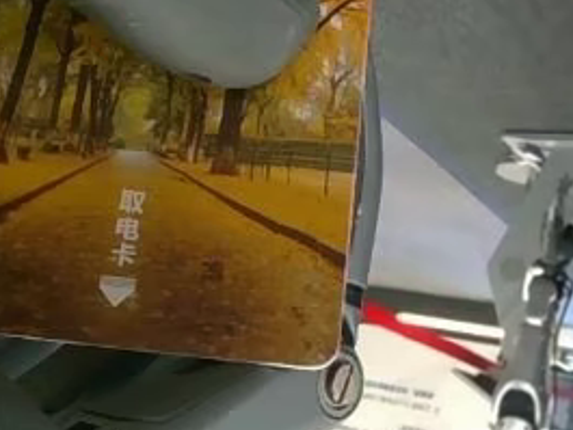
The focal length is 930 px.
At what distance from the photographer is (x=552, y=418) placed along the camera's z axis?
71.18 inches

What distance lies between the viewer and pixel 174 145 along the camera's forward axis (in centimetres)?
11.7

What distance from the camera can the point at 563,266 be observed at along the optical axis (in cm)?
193.2

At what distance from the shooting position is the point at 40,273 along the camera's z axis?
4.52 inches

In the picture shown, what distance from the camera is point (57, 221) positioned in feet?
0.380

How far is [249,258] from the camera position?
0.114 metres

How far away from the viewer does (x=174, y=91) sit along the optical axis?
118 millimetres

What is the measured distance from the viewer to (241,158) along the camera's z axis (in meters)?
0.116
